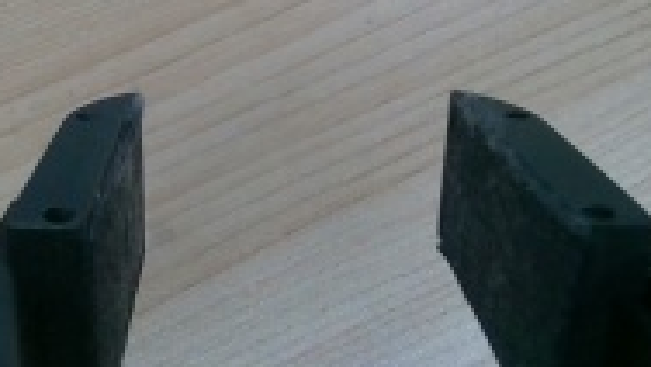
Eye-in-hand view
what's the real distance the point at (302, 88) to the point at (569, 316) 12.7 cm
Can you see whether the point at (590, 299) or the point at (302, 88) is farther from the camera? The point at (302, 88)
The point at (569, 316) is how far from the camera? 8.0 cm
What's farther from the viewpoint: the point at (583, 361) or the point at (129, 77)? The point at (129, 77)
